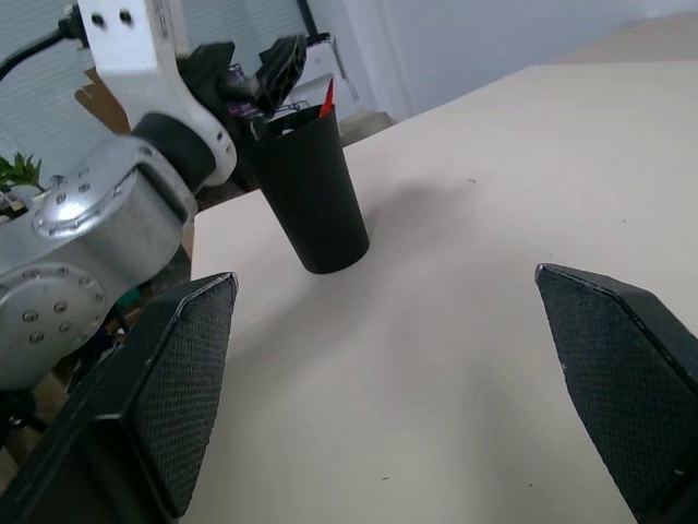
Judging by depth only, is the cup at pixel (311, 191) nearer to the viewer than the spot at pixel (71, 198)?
no

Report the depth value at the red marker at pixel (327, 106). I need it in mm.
It's about 301 mm away.

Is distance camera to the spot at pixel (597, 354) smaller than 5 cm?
no

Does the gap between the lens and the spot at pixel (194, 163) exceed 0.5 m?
no

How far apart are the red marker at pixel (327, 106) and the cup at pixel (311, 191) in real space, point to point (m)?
Straight line: 0.060 m.

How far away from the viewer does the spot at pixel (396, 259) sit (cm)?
Maybe 33.2 cm.

